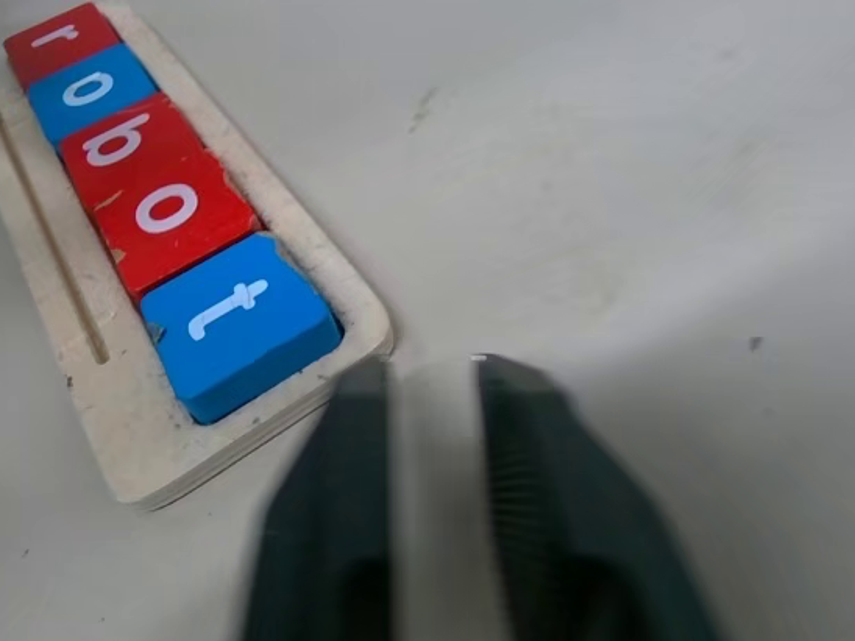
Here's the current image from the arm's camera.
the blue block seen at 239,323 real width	3.0 cm
